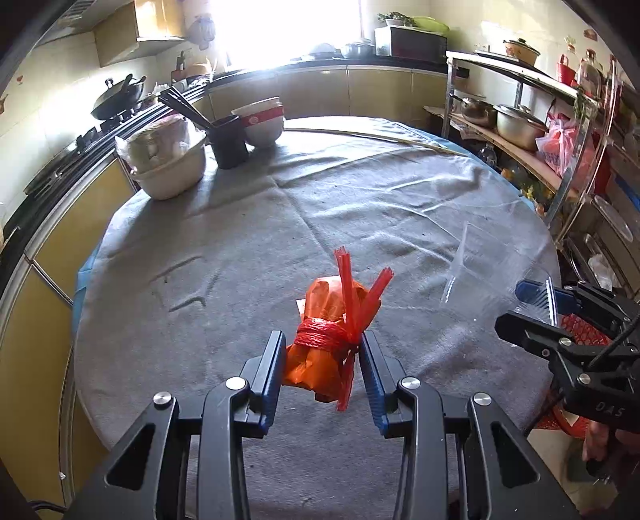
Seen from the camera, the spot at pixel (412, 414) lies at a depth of 67mm.
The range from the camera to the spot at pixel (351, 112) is 1290mm.
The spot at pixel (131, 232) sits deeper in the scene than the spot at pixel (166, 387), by 173mm.
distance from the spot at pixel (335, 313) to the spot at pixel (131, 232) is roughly 450mm
